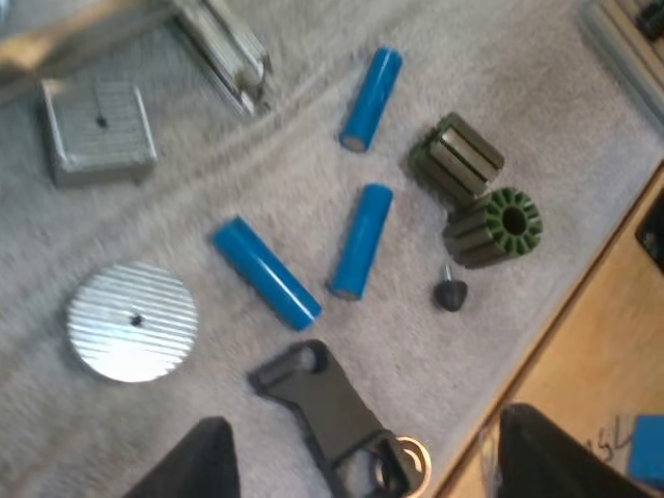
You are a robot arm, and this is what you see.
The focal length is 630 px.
### Need depth of the square metal block at (x=100, y=130) from the camera. Give it in cm.
Looks like 27.1 cm.

### How far away from the viewer does point (x=547, y=357) sit (cm)?
Roughly 39.3 cm.

### Please tell me the depth of the black bracket at (x=333, y=398) as seen from the camera. Give it in cm.
Approximately 30.8 cm.

### In three-dimensional space, how far apart are point (x=547, y=357) and the square metal block at (x=100, y=130) (cm)?
It's about 28.4 cm.

### quick q: point (x=208, y=324) under 40 cm from the cam?
yep

### Tell me which of point (x=536, y=112) and the round ribbed disc at (x=133, y=320) sits nearer to the lens.
The round ribbed disc at (x=133, y=320), I think.

### I need the actual distance from the black bracket at (x=333, y=398) to the round ribbed disc at (x=133, y=320), not the on-screen one. Give it in cm.
About 10.4 cm, straight-line.

### I'd like the distance from the camera to point (x=83, y=139). Give it in cm.
About 26.7 cm.

